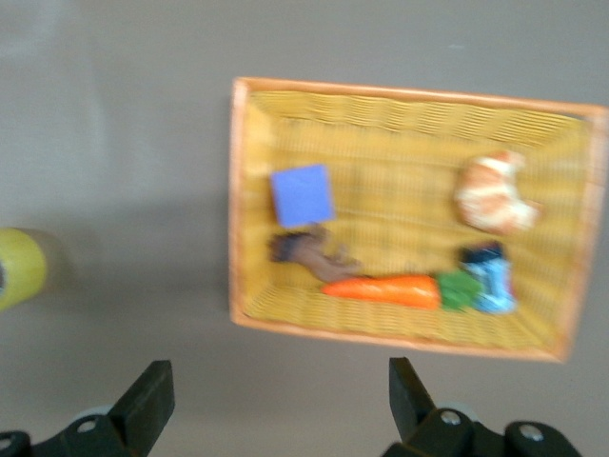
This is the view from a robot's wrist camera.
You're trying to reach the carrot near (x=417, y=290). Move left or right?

right

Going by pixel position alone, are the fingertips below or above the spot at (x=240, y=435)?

above

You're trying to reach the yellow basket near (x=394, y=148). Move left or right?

right

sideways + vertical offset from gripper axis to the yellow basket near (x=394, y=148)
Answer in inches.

right: 4.8 in / up: 5.0 in

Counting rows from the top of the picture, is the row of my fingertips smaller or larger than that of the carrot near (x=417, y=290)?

larger

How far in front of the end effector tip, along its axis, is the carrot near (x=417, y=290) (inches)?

about 11.1 in

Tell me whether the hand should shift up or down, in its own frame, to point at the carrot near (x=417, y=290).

down

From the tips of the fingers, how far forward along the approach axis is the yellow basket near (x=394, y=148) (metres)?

about 0.305 m

